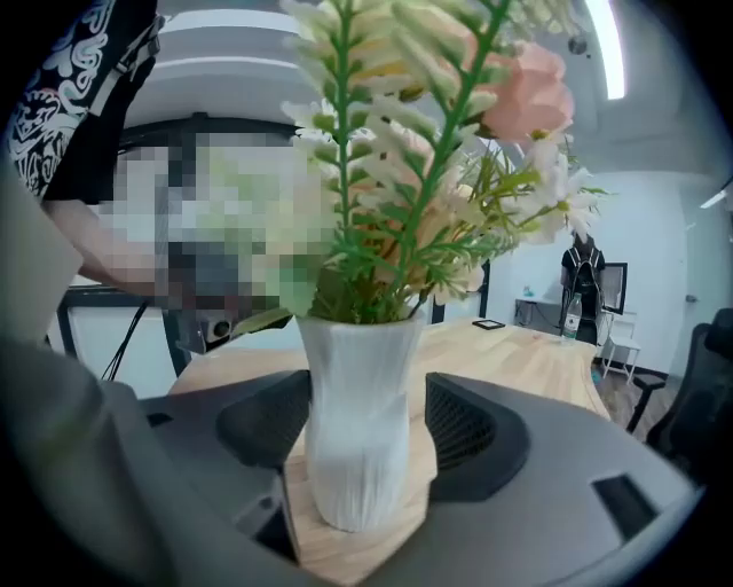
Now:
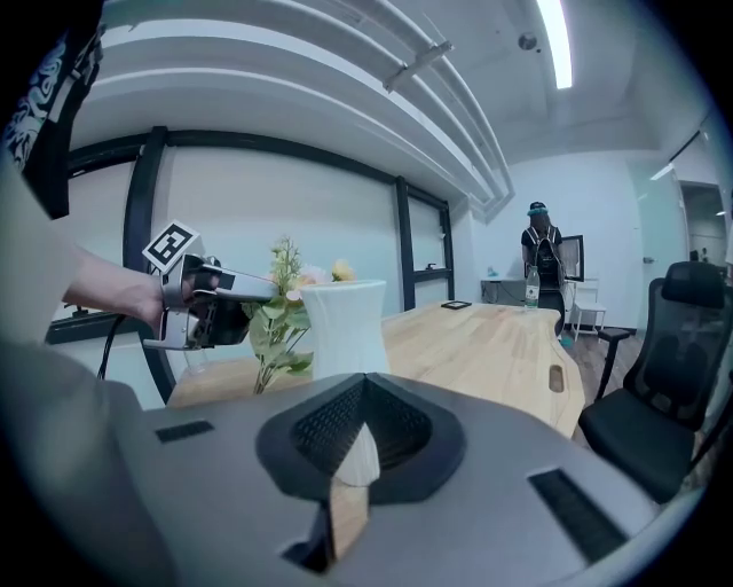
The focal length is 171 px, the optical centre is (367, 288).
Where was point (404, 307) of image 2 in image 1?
[432, 319]
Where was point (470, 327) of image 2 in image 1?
[502, 352]
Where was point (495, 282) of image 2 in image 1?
[530, 303]
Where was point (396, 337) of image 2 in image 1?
[421, 353]
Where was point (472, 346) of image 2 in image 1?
[503, 376]
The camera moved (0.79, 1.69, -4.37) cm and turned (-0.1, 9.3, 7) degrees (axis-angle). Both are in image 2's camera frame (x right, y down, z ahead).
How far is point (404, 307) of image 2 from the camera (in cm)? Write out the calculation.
In image 1: (432, 319)
Lens distortion: small
Without the rotation = (432, 319) rotated by (0.1, -9.3, -7) degrees = (405, 311)
Disparity in y = 311 - 307 = 4 px, too small to triangulate
Depth ≈ 150.5 cm
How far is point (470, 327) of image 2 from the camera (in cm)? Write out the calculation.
In image 1: (502, 352)
Lens distortion: too large to triangulate
Depth ≈ 62.1 cm
